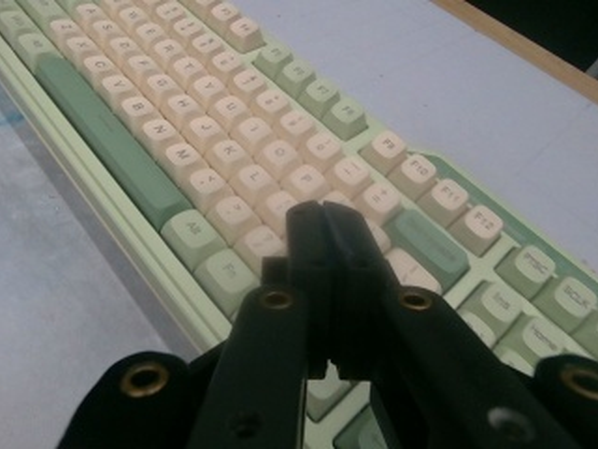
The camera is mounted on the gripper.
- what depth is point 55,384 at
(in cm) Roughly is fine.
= 14
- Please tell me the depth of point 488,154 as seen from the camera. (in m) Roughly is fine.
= 0.28
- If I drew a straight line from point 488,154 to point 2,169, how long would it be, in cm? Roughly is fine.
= 29
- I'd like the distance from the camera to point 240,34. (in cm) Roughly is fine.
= 23
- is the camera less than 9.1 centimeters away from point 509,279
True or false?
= False
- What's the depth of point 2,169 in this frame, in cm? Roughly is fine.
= 19
